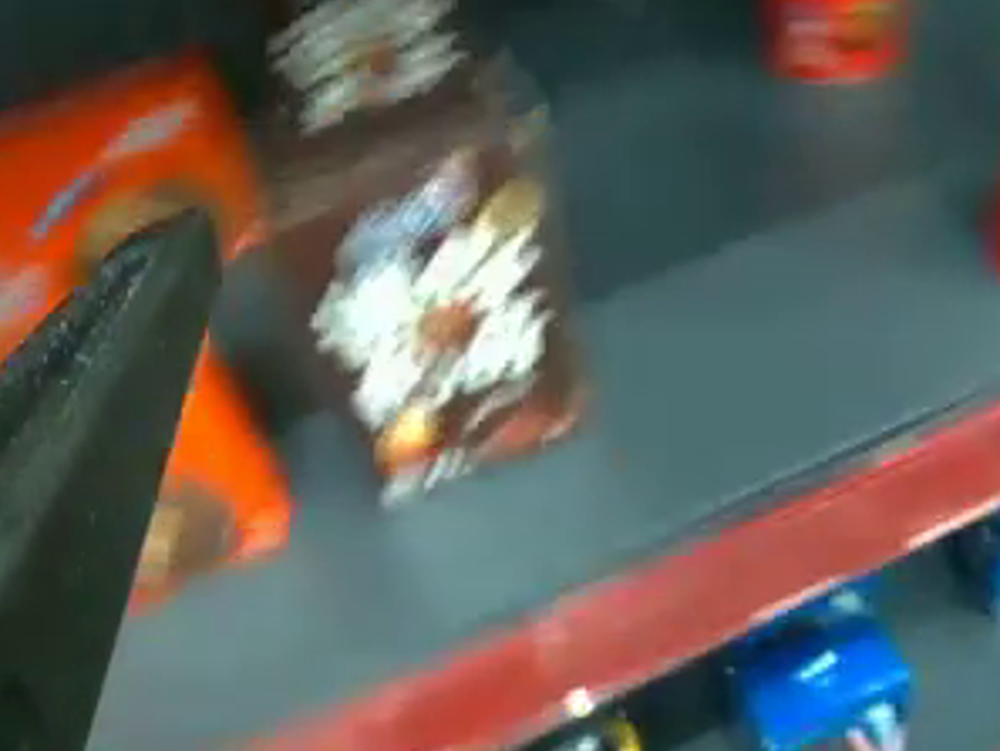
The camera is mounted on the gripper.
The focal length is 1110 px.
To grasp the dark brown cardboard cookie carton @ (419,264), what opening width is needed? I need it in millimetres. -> 89 millimeters
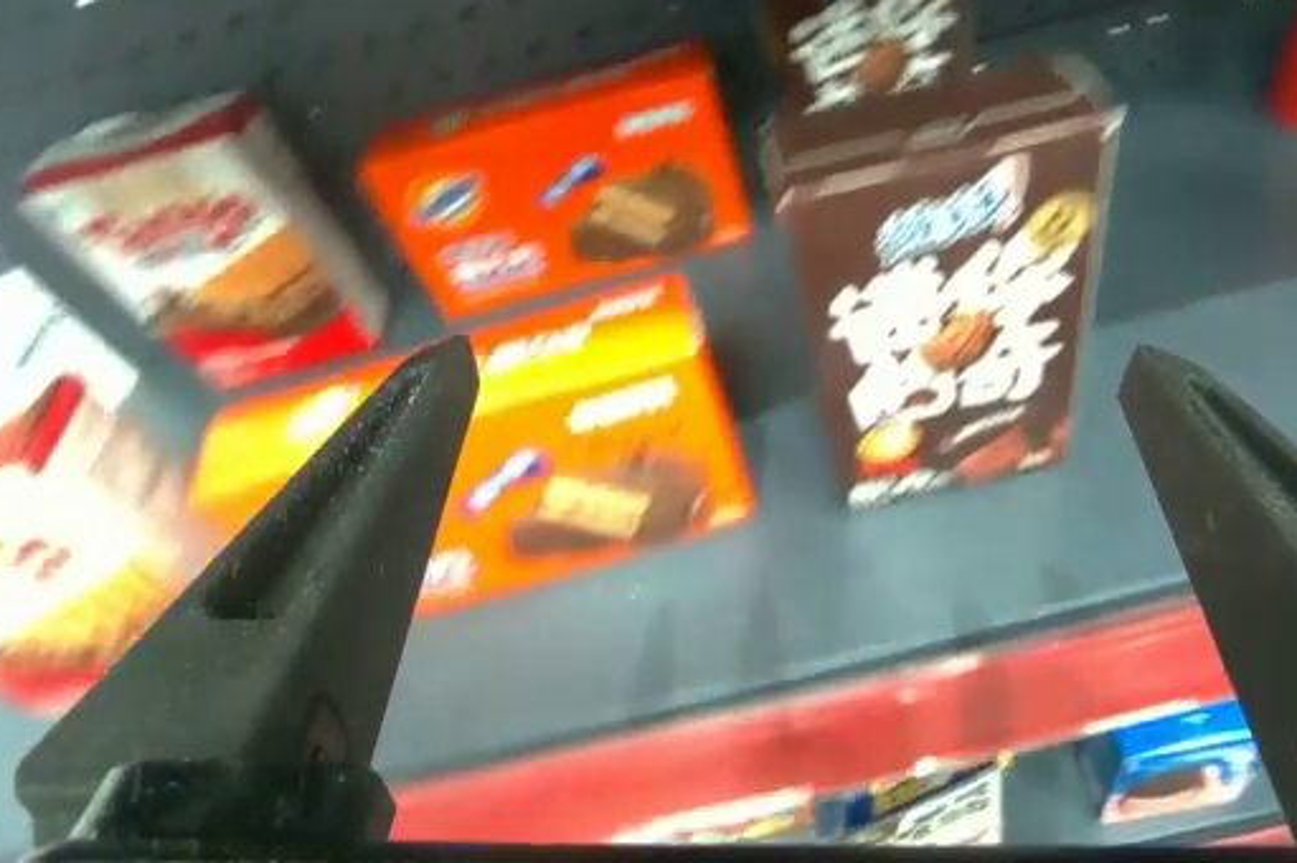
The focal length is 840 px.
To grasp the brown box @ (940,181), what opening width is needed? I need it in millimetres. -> 90 millimeters
